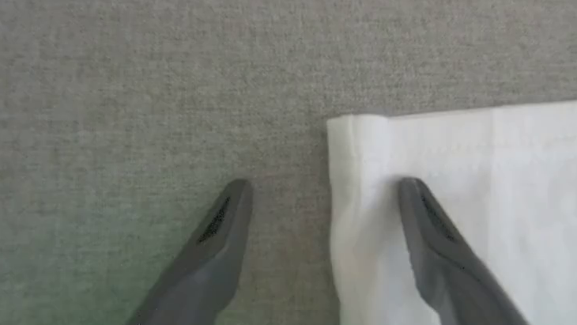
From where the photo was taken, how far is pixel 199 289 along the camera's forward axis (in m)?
0.08

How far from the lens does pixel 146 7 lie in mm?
113

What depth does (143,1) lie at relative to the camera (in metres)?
0.11

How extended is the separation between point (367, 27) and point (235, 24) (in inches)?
1.58

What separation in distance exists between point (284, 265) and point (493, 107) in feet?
0.27

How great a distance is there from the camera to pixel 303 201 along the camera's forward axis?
0.11 m

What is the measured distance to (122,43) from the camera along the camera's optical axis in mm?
112

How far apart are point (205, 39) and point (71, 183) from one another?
5.4 cm

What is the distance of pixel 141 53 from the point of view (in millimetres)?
112

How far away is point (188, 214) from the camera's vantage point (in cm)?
10.8

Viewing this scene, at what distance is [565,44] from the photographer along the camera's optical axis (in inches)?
4.94

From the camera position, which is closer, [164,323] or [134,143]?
[164,323]

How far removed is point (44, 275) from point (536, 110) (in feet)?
0.49

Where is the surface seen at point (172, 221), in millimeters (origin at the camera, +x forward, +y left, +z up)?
(108, 31, -16)

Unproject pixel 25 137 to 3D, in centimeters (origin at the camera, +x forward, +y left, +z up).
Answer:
(10.6, 7.0, 0.7)

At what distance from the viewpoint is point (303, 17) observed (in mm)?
117

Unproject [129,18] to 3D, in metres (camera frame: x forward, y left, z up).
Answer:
(0.113, 0.045, 0.041)

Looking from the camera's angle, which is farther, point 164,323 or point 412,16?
point 412,16

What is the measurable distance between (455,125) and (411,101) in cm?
1.5

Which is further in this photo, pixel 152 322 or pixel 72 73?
pixel 72 73
